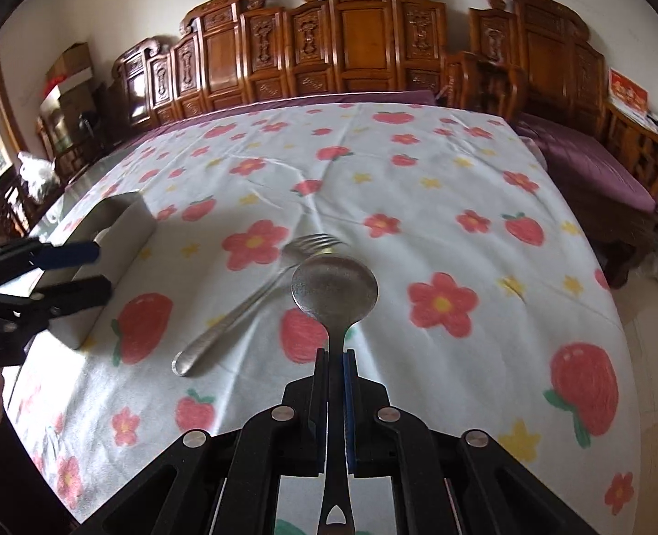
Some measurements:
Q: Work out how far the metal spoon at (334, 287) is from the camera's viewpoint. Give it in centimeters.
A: 13.8 cm.
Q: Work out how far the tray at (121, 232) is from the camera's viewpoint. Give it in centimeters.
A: 26.1 cm.
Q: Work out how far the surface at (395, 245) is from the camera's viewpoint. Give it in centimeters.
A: 24.2 cm.
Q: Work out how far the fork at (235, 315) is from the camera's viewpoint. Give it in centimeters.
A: 21.1 cm.
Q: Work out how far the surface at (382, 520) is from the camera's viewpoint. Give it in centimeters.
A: 10.5 cm.
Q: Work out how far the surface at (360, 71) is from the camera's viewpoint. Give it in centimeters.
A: 99.7 cm.
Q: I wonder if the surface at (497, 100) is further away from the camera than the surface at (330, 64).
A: No.
